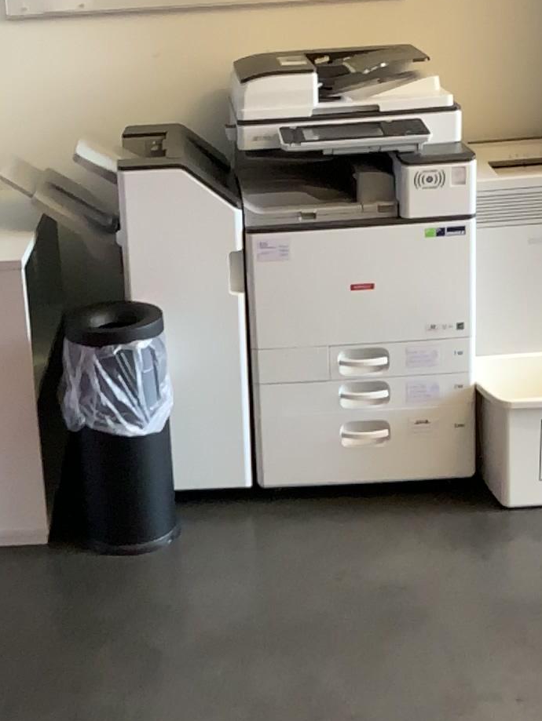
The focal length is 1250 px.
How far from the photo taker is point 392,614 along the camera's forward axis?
9.55 ft

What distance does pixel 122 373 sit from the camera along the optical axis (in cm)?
306

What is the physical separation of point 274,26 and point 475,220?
88cm

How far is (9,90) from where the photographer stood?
12.1 ft

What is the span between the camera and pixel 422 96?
3.29 metres

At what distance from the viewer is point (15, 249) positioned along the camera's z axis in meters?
3.03

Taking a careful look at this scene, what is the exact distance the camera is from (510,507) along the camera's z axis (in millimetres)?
3352

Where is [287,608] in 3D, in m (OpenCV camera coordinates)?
(0.03, 0.57, 2.94)

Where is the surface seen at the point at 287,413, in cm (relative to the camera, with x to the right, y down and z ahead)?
(4, 14, 336)

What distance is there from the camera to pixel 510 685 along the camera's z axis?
2658 millimetres

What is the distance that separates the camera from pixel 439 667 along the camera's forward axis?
2715 millimetres

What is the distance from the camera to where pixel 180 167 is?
10.5ft

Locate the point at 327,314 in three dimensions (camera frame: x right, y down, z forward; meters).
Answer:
(0.15, -0.12, 3.27)
